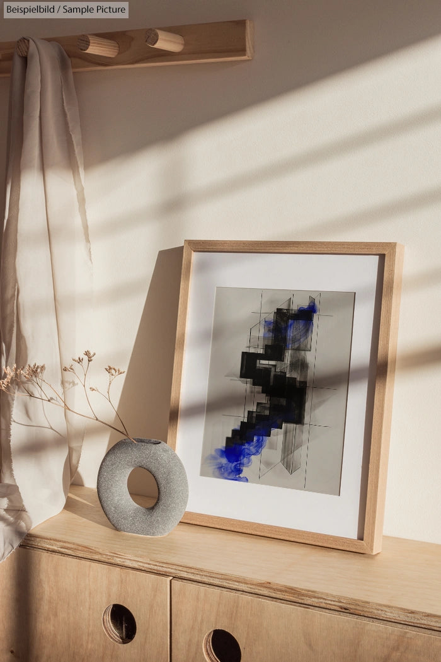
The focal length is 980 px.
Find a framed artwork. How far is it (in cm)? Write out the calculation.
Position in the image: (288, 386)
Edge pixels: (285, 243), (288, 538)
Size in pixels = √((288 − 285)² + (538 − 243)²) = 295 px
True size ≈ 40.6 cm
Depth = focal length × true size / size in pixels = 980 × 40.6 / 295 = 134.9 cm
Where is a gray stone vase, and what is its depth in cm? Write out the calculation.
Position in the image: (162, 477)
Edge pixels: (125, 439), (159, 534)
Size in pixels = √((159 − 125)² + (534 − 439)²) = 101 px
True size ≈ 13.8 cm
Depth = focal length × true size / size in pixels = 980 × 13.8 / 101 = 133.9 cm
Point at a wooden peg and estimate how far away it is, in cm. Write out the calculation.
Position in the image: (97, 45)
Edge pixels: (77, 41), (119, 51)
Size in pixels = √((119 − 77)² + (51 − 41)²) = 43 px
True size ≈ 6.2 cm
Depth = focal length × true size / size in pixels = 980 × 6.2 / 43 = 141.3 cm
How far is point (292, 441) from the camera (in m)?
1.345
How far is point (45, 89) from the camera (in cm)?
145.3
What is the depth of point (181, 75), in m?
1.455
